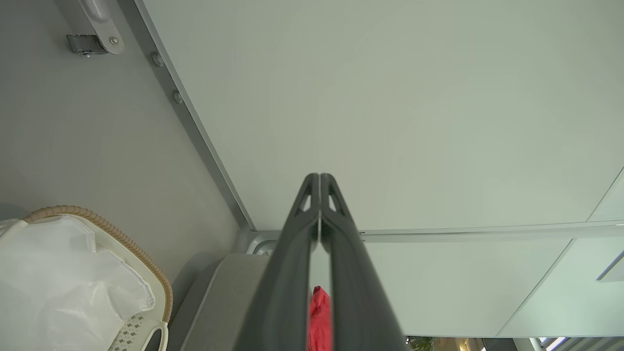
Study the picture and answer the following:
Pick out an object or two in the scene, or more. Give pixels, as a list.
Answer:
- clothing (319, 317)

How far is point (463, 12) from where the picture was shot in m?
0.422

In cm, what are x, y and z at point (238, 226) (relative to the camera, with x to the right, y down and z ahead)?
(-28.6, 23.0, 91.8)

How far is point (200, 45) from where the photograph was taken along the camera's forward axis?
20.92 inches

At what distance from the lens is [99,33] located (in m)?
0.407

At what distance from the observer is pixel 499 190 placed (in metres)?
0.643

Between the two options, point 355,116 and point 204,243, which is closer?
point 355,116

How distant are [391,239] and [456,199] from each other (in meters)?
0.252

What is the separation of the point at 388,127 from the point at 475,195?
342 millimetres

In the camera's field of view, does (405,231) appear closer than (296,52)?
No

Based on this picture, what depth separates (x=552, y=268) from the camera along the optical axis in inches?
30.99

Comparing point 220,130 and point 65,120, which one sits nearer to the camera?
point 65,120

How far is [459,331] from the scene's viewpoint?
116.0 centimetres

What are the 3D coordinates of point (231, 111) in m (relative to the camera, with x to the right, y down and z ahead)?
(-0.210, -0.146, 0.623)

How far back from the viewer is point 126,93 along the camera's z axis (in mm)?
519

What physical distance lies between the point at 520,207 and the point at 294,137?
681 mm

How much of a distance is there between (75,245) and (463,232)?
96.0cm

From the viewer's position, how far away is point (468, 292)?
3.106 feet
